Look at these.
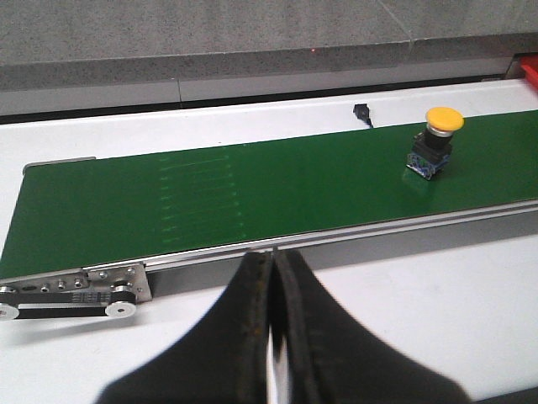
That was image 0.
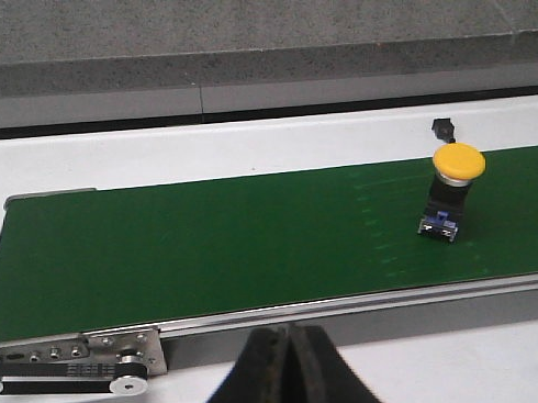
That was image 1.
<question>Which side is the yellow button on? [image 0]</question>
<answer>right</answer>
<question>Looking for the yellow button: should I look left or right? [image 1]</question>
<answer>right</answer>
